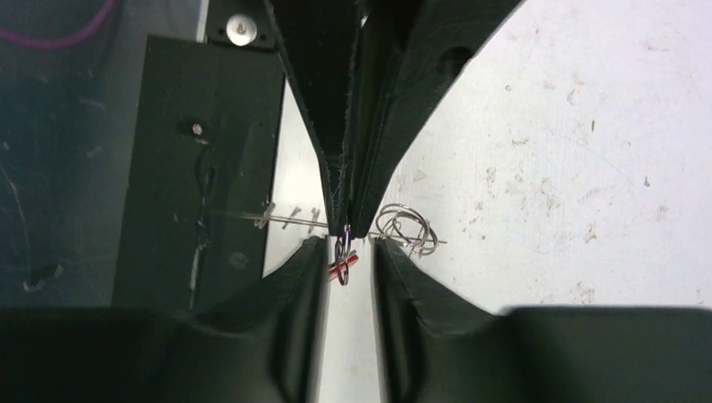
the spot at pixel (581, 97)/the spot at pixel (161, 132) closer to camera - the spot at pixel (161, 132)
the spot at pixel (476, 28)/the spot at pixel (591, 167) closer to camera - the spot at pixel (476, 28)
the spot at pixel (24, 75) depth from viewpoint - 356 millimetres
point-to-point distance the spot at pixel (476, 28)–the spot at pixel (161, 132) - 359 millimetres
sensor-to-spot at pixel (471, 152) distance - 416 millimetres
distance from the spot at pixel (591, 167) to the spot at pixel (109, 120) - 506 millimetres
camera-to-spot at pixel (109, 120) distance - 365 millimetres
